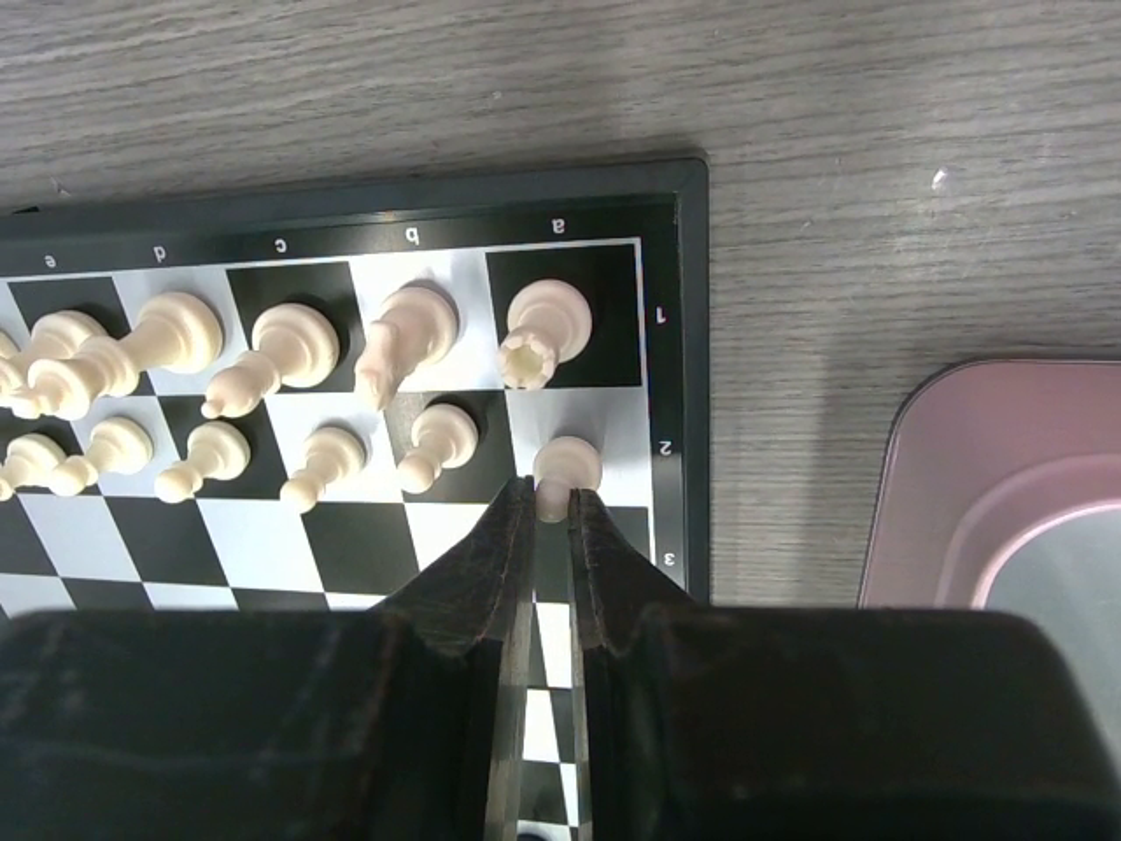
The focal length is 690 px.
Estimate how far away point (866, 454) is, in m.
0.166
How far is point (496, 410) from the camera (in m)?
0.161
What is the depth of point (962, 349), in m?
0.151
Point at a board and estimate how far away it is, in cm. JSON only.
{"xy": [617, 232], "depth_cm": 13.8}
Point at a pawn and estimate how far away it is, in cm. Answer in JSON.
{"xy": [216, 445], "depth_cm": 17.3}
